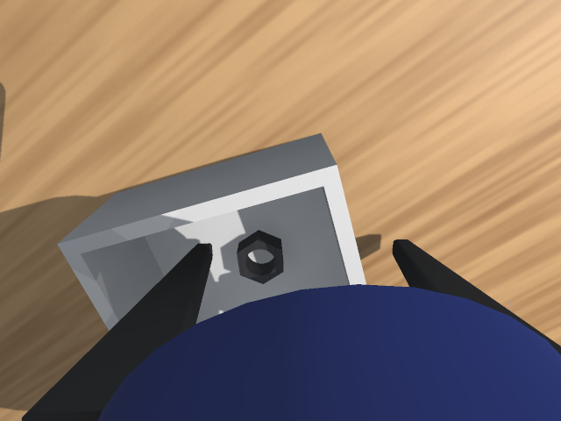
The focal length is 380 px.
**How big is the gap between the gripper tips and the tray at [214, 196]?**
My estimate: 4.8 centimeters.

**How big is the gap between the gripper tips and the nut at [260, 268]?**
My estimate: 1.9 centimeters.

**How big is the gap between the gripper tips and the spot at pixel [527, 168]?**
My estimate: 8.5 centimeters.

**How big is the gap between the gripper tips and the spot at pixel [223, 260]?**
My estimate: 3.2 centimeters.

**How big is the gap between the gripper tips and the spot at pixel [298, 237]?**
My estimate: 0.6 centimeters.

